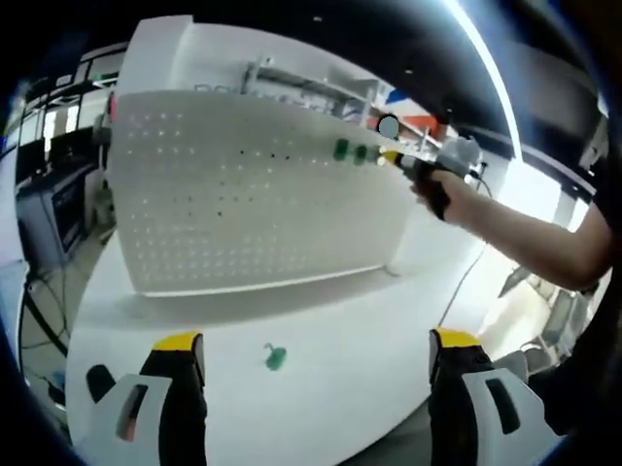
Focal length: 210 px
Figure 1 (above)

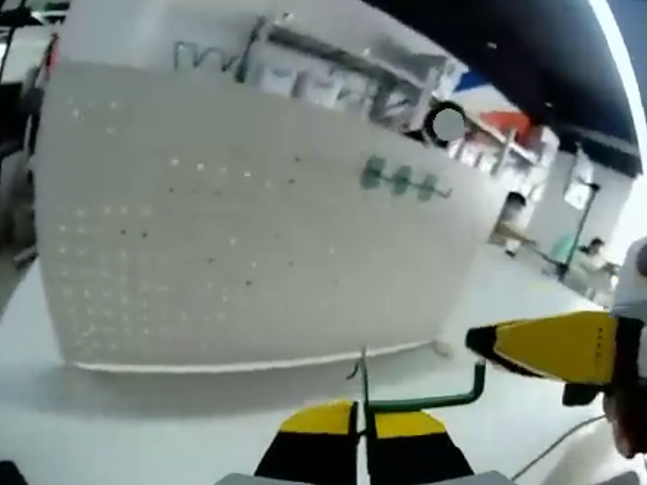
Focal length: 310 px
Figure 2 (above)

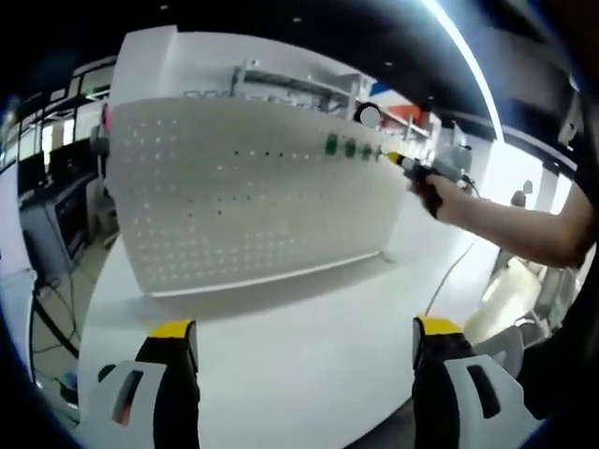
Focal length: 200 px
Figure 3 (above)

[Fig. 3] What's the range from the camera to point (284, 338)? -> ~31.9 cm
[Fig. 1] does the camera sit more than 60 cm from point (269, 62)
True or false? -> true
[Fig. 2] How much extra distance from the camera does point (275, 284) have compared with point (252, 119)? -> ~9.7 cm
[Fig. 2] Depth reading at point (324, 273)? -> ~41.7 cm
